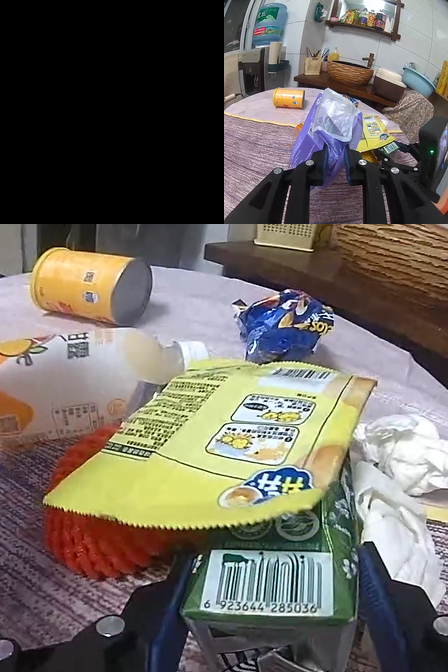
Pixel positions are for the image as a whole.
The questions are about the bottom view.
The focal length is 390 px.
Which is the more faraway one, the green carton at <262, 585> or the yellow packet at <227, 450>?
Depth comparison of the green carton at <262, 585> and the yellow packet at <227, 450>: the farther is the yellow packet.

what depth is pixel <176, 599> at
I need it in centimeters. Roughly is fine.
Relative to the camera, pixel <176, 599> sits at a depth of 9 cm.

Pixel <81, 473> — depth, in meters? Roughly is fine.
Along the camera's viewing axis, pixel <81, 473> is 0.13 m out.

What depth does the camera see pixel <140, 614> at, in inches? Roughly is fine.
The distance from the camera to pixel <140, 614> is 3 in.

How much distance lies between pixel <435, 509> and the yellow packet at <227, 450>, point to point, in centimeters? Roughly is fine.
A string stretched from pixel <435, 509> to the yellow packet at <227, 450> would measure 15 cm.

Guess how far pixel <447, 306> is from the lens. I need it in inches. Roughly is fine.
From where the picture was taken, pixel <447, 306> is about 21 in away.

